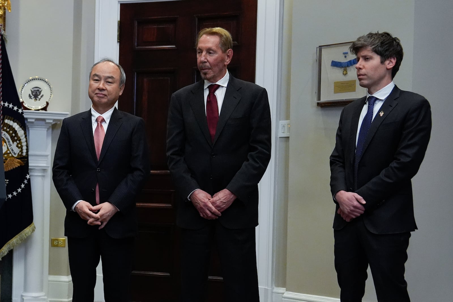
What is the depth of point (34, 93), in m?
3.656
